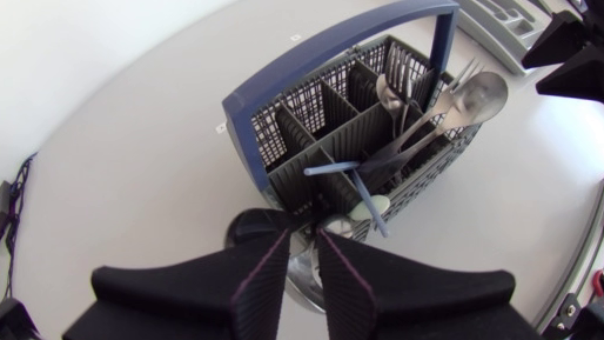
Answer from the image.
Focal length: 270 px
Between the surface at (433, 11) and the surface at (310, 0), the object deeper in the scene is the surface at (310, 0).
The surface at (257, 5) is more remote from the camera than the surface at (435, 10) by 40.3 centimeters.
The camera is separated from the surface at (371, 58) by 28.1 centimeters.
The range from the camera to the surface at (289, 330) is 26.1 centimeters.
